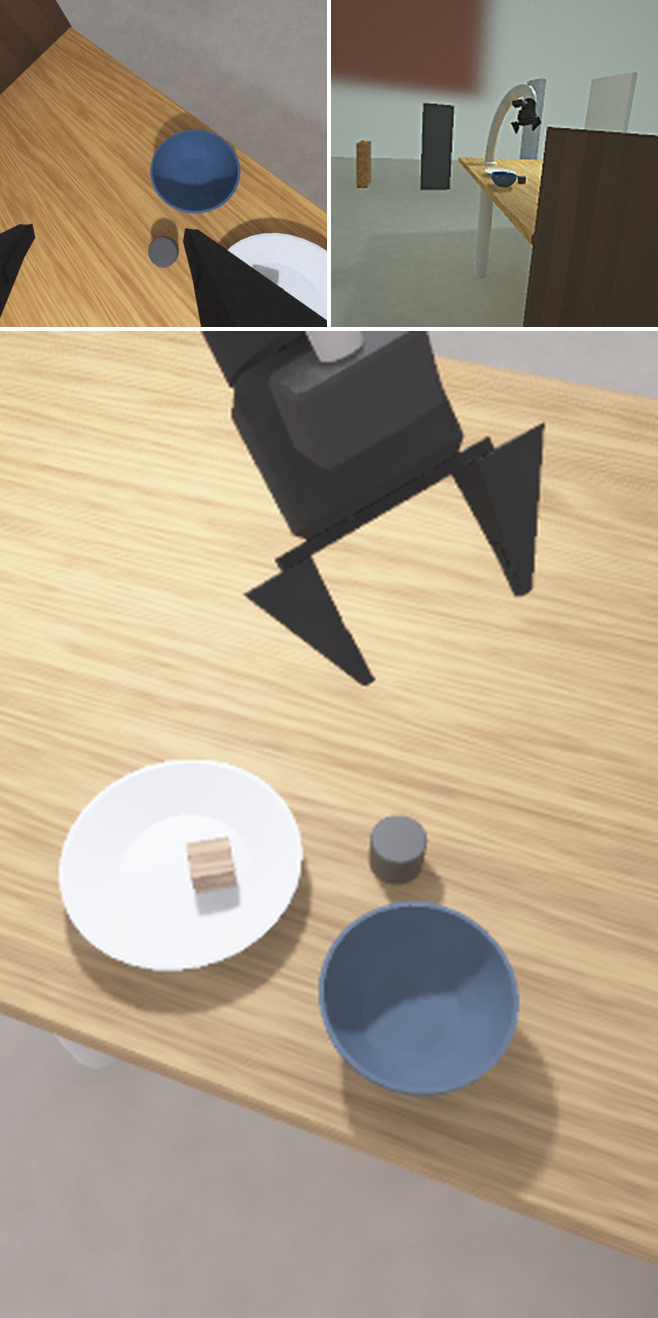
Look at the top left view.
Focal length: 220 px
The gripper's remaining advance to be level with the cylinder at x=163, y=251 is 0.126 m.
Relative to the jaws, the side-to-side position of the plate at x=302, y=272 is 0.209 m right.
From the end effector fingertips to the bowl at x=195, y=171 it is 0.249 m.
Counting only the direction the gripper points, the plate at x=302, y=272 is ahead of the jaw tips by 0.100 m.
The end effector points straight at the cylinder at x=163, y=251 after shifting 0.048 m right and 0.149 m down.
